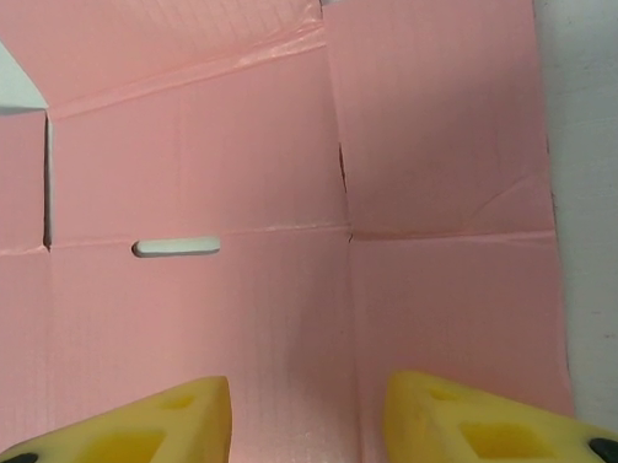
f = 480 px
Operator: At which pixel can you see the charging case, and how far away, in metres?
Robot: no charging case in this image
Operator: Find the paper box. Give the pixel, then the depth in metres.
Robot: 250,172, 0.11 m
